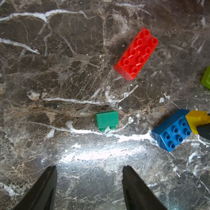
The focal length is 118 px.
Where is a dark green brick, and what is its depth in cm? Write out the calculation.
Position in the image: (105, 119)
Edges: (95, 122), (118, 119)
Apparent size = sqrt((118 - 95)^2 + (122 - 119)^2) = 23 px
Real size: about 3.4 cm
Depth = focal length * real size / apparent size = 118 * 3.4 / 23 = 17.4 cm
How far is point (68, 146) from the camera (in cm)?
17.5
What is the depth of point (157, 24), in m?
0.19
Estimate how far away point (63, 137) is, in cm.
17.4
